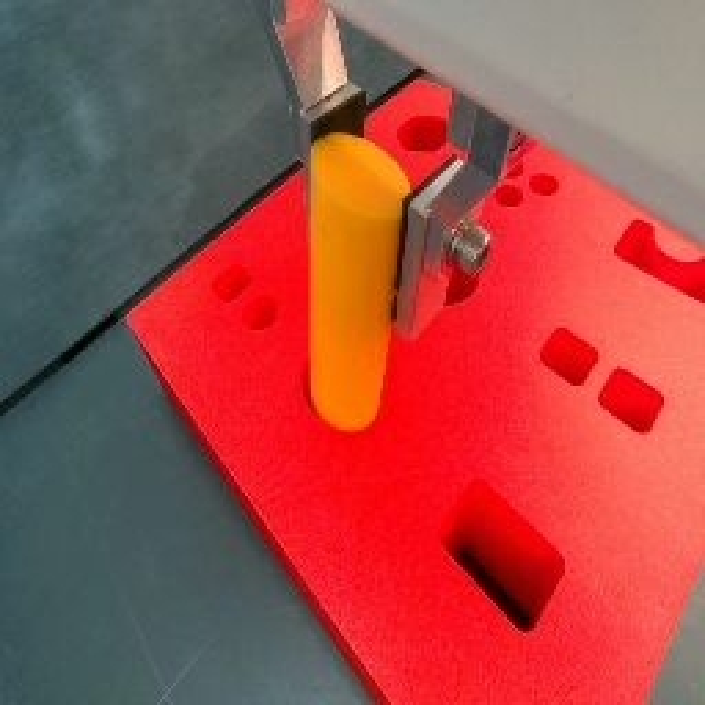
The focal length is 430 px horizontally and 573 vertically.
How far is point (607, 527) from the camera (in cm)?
13.6
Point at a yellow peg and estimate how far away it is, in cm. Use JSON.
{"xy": [359, 191], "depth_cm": 11.5}
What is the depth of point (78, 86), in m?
0.280
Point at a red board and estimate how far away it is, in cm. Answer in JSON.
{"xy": [519, 519], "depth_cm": 14.3}
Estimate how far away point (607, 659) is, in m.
0.119
